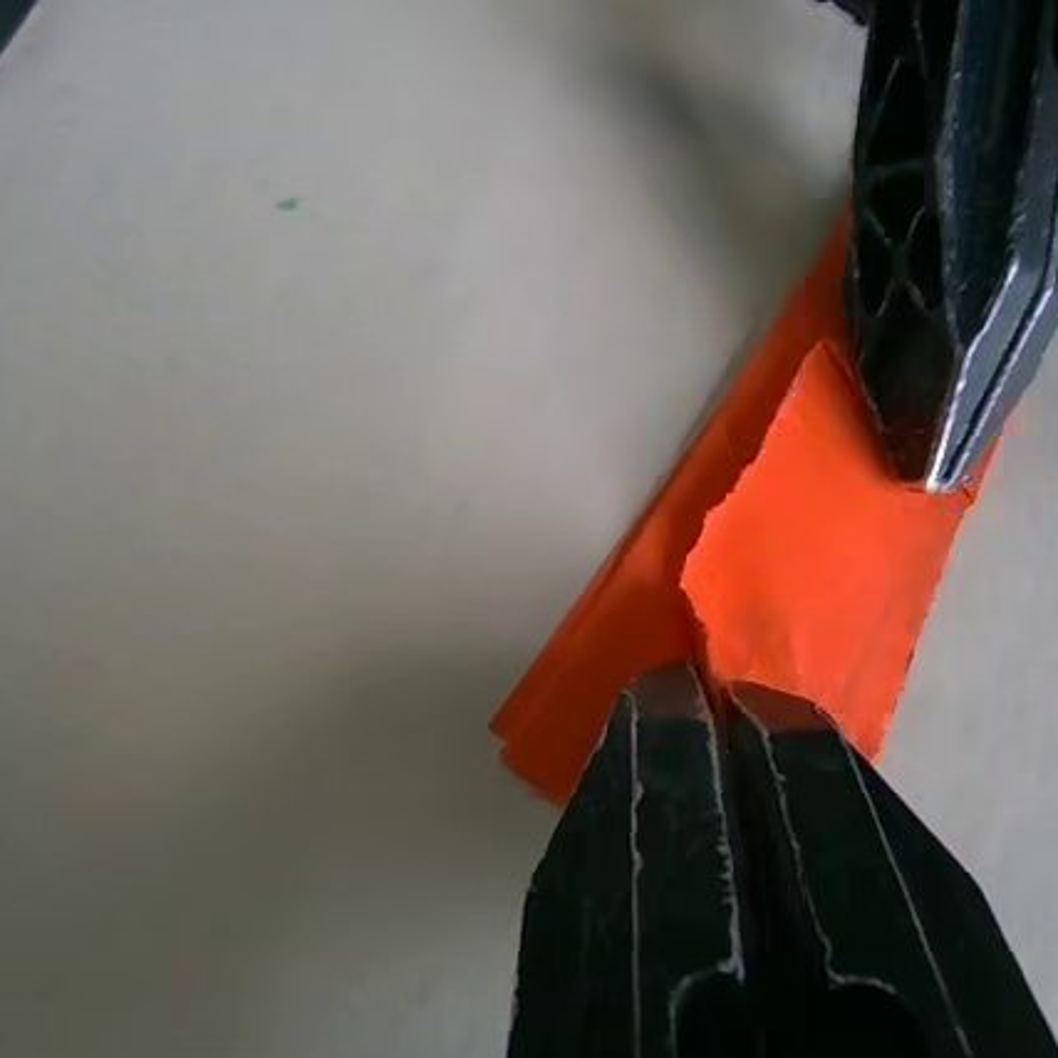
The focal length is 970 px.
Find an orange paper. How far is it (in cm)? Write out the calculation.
Position in the image: (808, 576)
Edges: (663, 489), (908, 662)
Apparent span = sqrt((908 - 663)^2 + (662 - 489)^2) = 300 px
True span: about 3.9 cm
Depth = focal length * true span / apparent span = 970 * 3.9 / 300 = 12.6 cm
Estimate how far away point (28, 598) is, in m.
0.101
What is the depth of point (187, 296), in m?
0.120
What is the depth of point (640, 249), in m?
0.150
